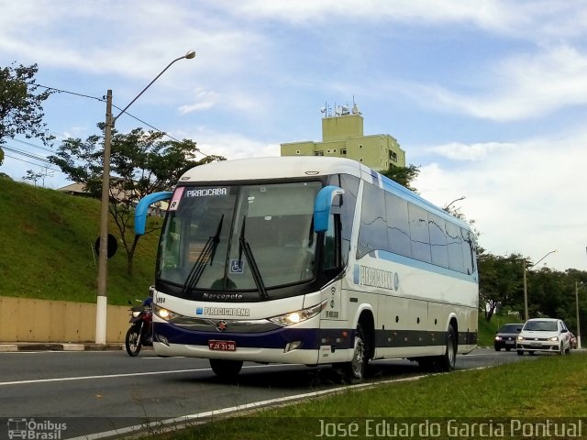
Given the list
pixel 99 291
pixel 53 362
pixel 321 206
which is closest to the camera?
pixel 321 206

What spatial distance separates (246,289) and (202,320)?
0.79 meters

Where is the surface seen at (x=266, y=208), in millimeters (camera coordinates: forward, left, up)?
(11219, 391, 166)

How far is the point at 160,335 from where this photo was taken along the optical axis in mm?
11242

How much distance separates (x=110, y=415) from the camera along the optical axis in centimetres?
780

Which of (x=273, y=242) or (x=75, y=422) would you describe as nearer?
(x=75, y=422)

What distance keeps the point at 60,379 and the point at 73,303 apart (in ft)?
47.4

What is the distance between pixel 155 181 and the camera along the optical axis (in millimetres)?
37312

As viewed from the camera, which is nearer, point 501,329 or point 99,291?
point 99,291

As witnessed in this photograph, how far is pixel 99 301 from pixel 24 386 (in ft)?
45.7

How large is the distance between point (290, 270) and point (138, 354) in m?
9.11

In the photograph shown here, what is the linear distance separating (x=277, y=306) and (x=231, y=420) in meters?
3.73

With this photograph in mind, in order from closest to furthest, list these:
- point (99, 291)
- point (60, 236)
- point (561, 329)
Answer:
1. point (99, 291)
2. point (561, 329)
3. point (60, 236)

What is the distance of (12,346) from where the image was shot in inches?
784

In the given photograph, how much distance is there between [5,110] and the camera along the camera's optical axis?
35438 mm

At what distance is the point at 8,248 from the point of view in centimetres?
3428

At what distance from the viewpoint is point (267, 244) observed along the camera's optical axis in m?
10.9

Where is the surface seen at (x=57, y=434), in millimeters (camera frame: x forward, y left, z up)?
(6668, 2030, -1841)

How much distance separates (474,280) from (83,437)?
594 inches

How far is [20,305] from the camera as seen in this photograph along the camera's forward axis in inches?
892

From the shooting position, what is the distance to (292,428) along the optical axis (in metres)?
6.46

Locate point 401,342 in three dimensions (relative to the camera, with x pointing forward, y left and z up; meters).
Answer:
(14.02, -1.95, -2.21)
